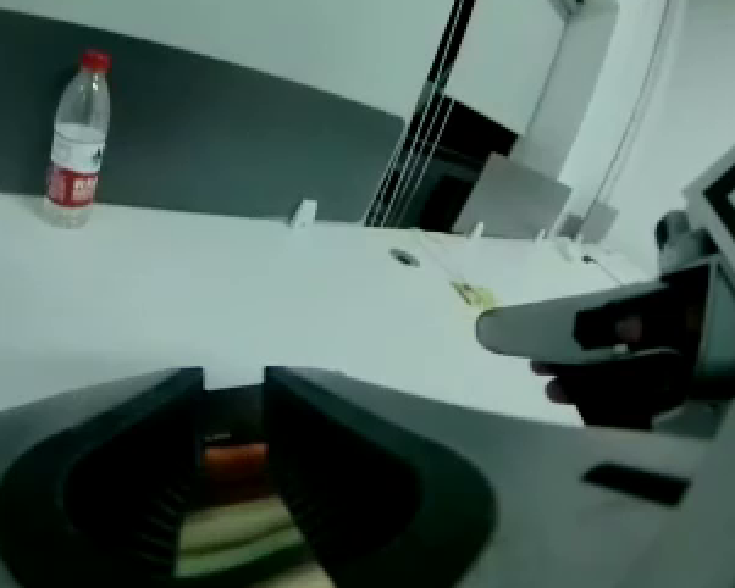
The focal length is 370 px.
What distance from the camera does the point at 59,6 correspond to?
30.0 centimetres

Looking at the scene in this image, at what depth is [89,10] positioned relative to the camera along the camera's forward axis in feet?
1.098

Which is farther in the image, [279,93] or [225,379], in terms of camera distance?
[279,93]

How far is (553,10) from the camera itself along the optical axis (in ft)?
3.984

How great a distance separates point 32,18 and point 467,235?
3.647 ft

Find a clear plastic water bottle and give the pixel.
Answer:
(76, 135)

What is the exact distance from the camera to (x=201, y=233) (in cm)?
49.9

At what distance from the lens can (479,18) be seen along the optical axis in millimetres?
972

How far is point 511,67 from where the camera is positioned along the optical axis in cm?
121.7

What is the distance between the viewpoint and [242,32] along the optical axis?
1.726 feet

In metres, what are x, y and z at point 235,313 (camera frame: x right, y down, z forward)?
(-0.147, 0.027, 0.412)

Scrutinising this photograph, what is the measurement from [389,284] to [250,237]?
0.249 meters

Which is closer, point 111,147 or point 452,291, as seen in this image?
point 111,147

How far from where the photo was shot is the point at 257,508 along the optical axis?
0.259m

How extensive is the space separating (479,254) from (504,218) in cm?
24.7

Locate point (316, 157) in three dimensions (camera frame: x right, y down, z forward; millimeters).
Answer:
(-79, -229, 595)

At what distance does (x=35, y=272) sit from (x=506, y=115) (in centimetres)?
156.0

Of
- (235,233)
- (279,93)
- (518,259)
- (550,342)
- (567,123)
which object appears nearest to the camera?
(550,342)
